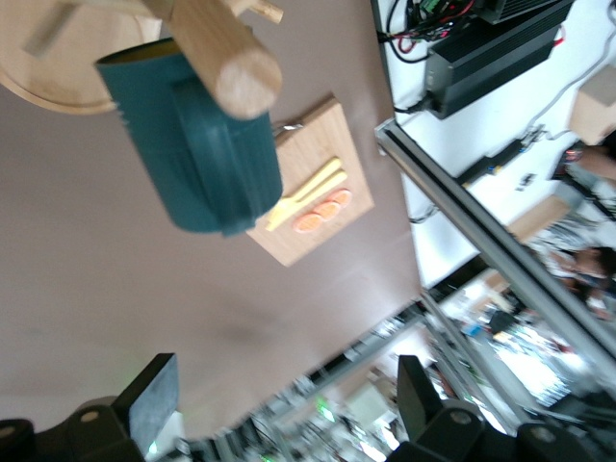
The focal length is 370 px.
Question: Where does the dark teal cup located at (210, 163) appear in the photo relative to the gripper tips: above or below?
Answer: above

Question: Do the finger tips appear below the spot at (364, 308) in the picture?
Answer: yes

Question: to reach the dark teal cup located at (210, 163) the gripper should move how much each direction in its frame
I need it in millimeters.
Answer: 30 left; 92 up; 6 back

